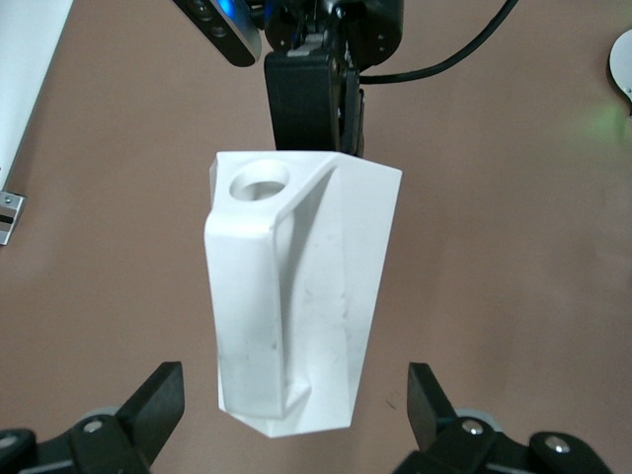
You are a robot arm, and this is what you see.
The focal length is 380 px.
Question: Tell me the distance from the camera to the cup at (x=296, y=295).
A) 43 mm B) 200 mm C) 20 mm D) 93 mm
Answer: B)

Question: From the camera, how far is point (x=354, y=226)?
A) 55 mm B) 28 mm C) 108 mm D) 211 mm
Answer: D)

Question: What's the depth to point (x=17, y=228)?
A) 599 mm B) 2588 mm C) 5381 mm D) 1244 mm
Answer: A)

